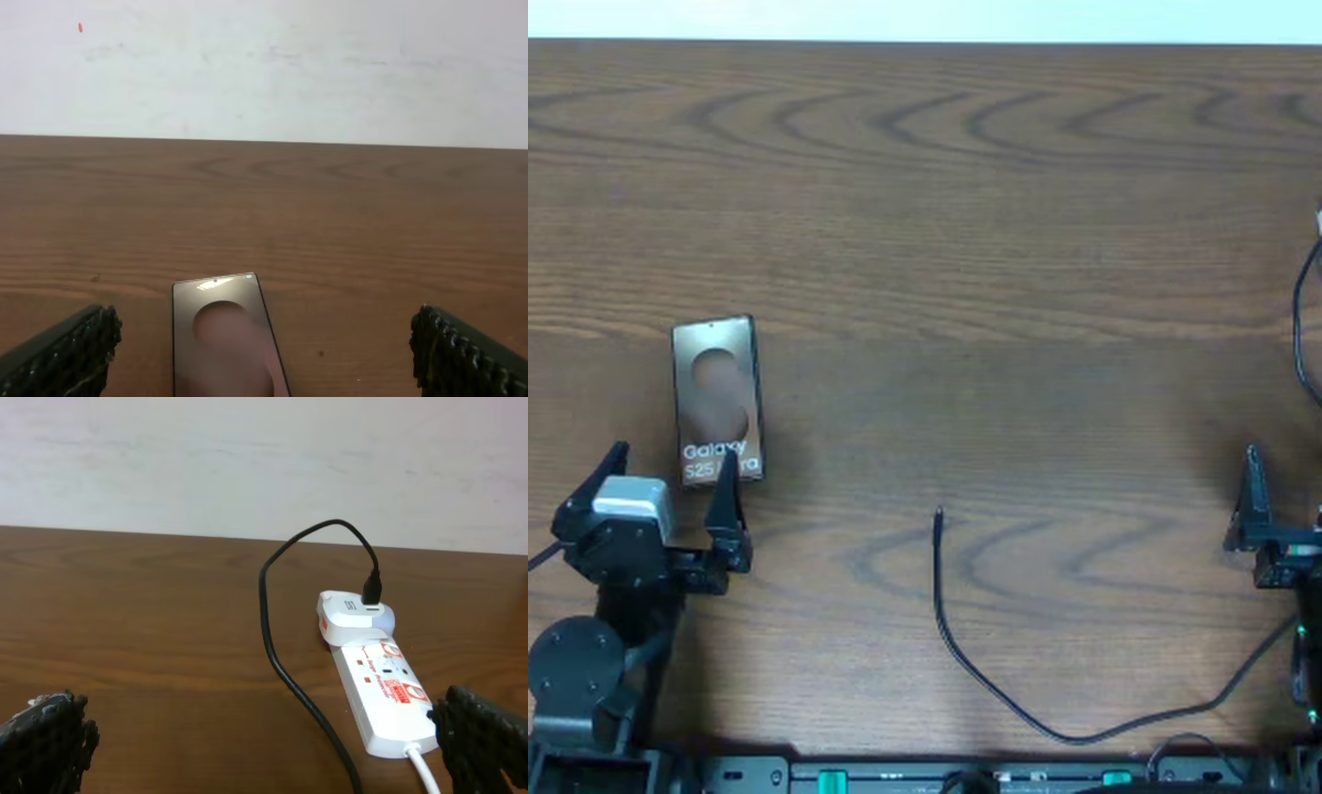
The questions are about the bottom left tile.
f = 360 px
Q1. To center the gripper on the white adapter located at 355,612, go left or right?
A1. right

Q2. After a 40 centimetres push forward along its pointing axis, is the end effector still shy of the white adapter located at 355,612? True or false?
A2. false

